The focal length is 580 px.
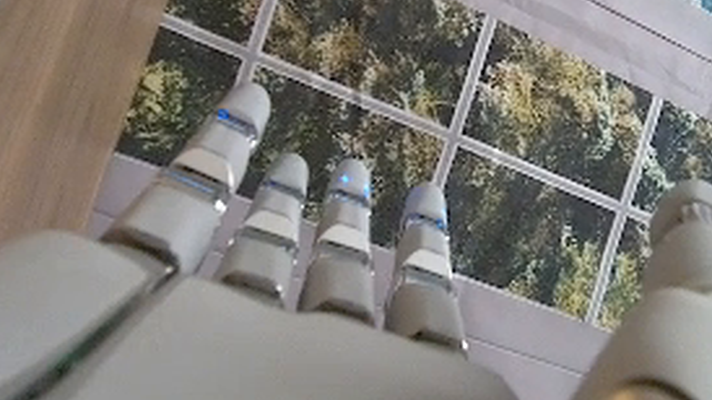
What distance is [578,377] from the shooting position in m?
0.57

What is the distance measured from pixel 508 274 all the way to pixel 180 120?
333 millimetres

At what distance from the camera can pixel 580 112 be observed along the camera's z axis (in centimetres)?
55.7

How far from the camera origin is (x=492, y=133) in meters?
0.55

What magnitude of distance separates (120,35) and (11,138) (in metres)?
0.13

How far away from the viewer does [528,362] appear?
569 mm

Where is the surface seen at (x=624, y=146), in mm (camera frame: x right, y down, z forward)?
(281, -51, 563)

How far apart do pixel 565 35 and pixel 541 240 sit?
192 millimetres

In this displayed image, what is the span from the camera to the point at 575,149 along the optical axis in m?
0.56

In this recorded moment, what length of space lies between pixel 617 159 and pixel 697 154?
94 mm

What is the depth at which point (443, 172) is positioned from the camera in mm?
548

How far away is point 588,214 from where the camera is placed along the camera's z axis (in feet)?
1.85

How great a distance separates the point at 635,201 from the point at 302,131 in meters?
0.34

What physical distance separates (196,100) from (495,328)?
0.34 meters

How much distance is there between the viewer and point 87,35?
0.39m

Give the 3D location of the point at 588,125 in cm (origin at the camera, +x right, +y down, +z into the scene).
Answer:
(23.9, -7.0, 55.8)

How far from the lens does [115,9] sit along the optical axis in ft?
1.37

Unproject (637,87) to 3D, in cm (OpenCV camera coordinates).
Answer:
(29.4, -10.9, 56.0)
